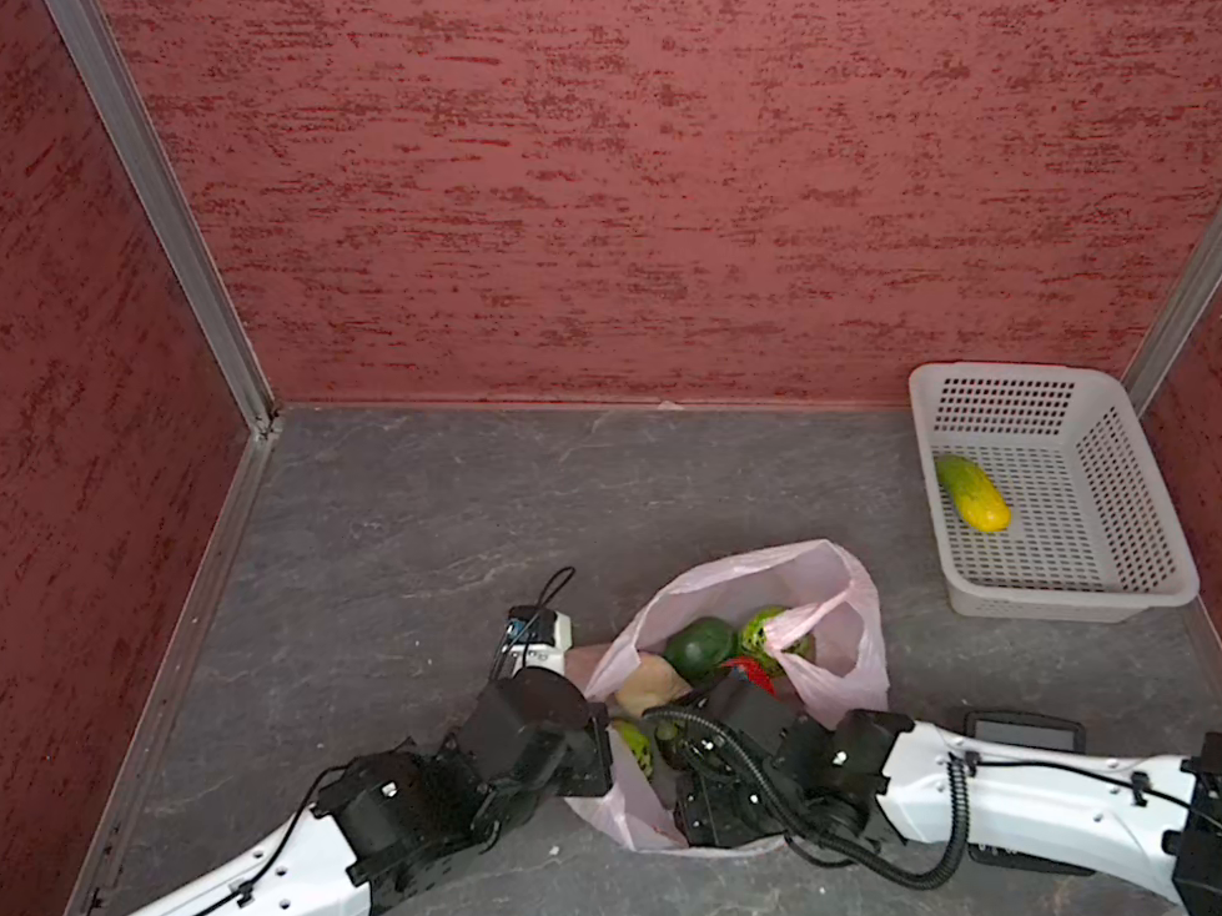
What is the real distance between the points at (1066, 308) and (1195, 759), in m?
0.805
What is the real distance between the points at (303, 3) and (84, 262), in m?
0.333
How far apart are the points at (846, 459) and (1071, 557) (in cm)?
29.5
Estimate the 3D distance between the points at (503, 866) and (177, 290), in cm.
76.7
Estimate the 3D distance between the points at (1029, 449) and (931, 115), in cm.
46.2
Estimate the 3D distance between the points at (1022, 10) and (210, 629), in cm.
106.8
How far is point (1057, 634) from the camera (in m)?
1.023
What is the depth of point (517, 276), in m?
1.104
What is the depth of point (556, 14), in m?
0.864
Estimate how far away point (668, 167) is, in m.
0.989
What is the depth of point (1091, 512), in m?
1.123
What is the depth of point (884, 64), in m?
0.904
